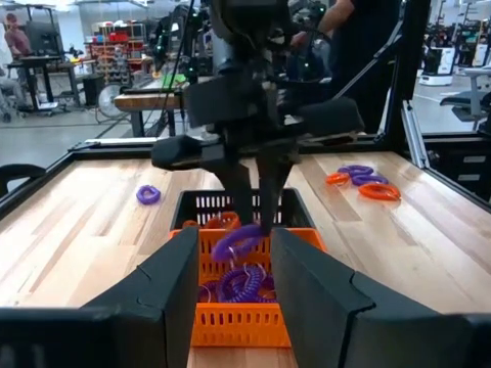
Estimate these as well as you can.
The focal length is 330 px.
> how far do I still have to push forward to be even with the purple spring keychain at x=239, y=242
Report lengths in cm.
18.1
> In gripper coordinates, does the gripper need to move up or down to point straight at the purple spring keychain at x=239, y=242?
down
